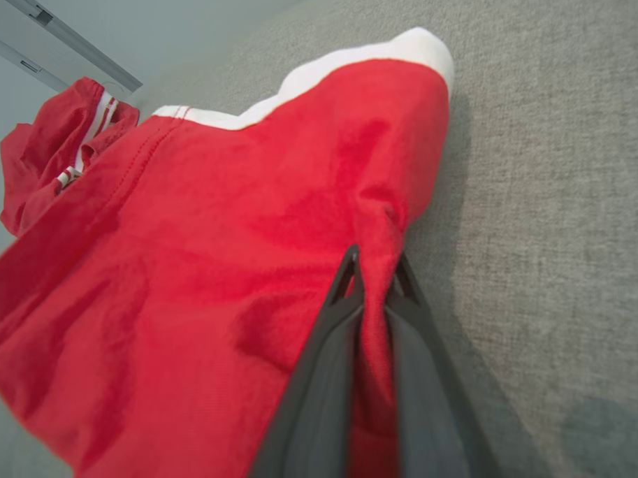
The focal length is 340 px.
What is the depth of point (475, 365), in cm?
9.5
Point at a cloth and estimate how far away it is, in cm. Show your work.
Location: (52, 148)
Edge pixels: (5, 193), (109, 93)
Apparent size = sqrt((109 - 5)^2 + (193 - 93)^2) = 144 px
True size ≈ 13.5 cm
Distance = focal length * true size / apparent size = 340 * 13.5 / 144 = 31.9 cm
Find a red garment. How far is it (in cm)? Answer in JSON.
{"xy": [129, 325], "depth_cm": 15.9}
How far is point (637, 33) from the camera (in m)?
0.110
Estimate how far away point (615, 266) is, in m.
0.087
